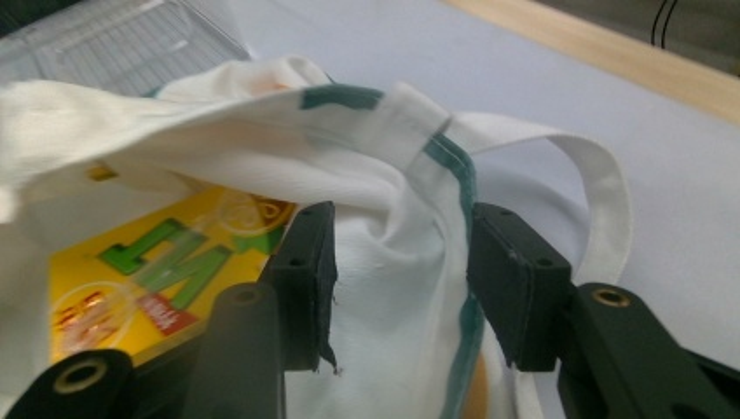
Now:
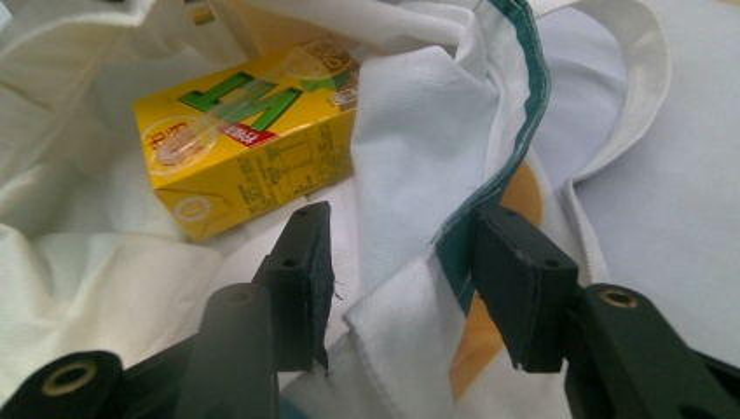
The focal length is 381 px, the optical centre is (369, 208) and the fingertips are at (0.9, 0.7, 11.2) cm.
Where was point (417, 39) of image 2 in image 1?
[348, 206]
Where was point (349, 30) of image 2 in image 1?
[272, 195]
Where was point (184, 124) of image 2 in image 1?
[99, 295]
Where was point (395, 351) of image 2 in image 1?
out of view
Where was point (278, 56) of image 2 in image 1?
[214, 195]
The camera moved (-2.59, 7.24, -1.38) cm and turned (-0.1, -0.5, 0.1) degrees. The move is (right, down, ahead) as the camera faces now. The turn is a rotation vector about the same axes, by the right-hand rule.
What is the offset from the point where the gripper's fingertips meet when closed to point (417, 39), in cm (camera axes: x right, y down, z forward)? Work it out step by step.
Match in image 1: (348, 206)
Lens distortion: small
Without the rotation = (348, 206) rotated by (0.1, 0.5, -0.1) degrees = (351, 205)
Parallax in y = 205 − 39 = 166 px
Pixels from centre = 205 − 208 = -3 px
Depth = (focal length × move down − pixels from centre × move ahead) ÷ parallax = (381 × 7.24 − (-3) × (-1.38)) ÷ 166 = (2758.44 − 4.14) ÷ 166 = 2754.3 ÷ 166 = 16.6 cm
Right of the camera = (x − centre x) × depth ÷ focal length = (417 − 369) × 16.6 ÷ 381 = 2.1 cm
Down from the camera = (y − centre y) × depth ÷ focal length = (39 − 208) × 16.6 ÷ 381 = -7.4 cm
From the fingertips = (right, down, depth) − fingertips = (2.1, -7.4, 16.6) − (0.9, 0.7, 11.2) = (1.2, -8.1, 5.4) cm
Is that point where the fingertips would close? no
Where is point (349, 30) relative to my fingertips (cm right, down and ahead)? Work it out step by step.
Match in image 1: (272, 195)
Lens distortion: small
Without the rotation = (272, 195) rotated by (0.1, 0.5, -0.1) degrees = (276, 195)
Parallax in y = 195 − 30 = 165 px
Pixels from centre = 195 − 208 = -13 px
Depth = (focal length × move down − pixels from centre × move ahead) ÷ parallax = (381 × 7.24 − (-13) × (-1.38)) ÷ 165 = (2758.44 − 17.94) ÷ 165 = 2740.5 ÷ 165 = 16.6 cm
Right of the camera = (x − centre x) × depth ÷ focal length = (349 − 369) × 16.6 ÷ 381 = -0.9 cm
Down from the camera = (y − centre y) × depth ÷ focal length = (30 − 208) × 16.6 ÷ 381 = -7.8 cm
From the fingertips = (right, down, depth) − fingertips = (-0.9, -7.8, 16.6) − (0.9, 0.7, 11.2) = (-1.8, -8.5, 5.4) cm
Is that point where the fingertips would close? no
